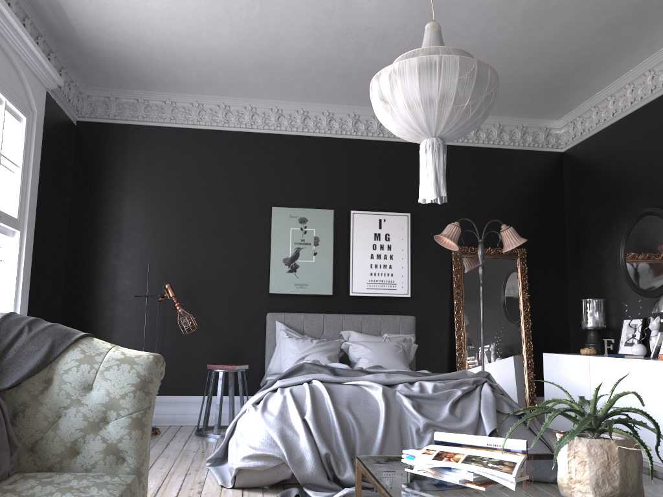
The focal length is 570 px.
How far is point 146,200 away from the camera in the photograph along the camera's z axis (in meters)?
6.82

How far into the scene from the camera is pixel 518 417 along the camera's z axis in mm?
4345

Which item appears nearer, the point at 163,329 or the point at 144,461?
the point at 144,461

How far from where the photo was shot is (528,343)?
710cm

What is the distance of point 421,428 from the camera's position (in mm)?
4076

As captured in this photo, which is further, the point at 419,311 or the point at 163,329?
the point at 419,311

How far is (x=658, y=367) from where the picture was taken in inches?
189

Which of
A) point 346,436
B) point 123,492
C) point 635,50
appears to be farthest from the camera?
point 635,50

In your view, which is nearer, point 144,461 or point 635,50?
point 144,461

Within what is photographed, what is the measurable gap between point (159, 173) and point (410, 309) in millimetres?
3457

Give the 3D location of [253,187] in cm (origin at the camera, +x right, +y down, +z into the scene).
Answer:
(-95, -88, 701)

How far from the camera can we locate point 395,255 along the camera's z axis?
710 centimetres

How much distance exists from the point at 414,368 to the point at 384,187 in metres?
2.27

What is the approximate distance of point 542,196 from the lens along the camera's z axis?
753 centimetres

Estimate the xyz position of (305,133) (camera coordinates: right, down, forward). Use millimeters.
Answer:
(-319, -1577, 7162)

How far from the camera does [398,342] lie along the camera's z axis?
646 cm

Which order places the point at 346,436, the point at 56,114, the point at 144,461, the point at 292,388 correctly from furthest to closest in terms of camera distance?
the point at 56,114, the point at 292,388, the point at 346,436, the point at 144,461

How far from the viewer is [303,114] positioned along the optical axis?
7156 millimetres

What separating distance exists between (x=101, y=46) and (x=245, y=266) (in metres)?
2.80

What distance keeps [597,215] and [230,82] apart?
4.59 meters

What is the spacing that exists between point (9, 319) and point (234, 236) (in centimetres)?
427

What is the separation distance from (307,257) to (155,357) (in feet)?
13.7

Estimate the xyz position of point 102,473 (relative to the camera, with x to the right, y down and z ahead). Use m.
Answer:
(-0.98, 0.92, 2.47)
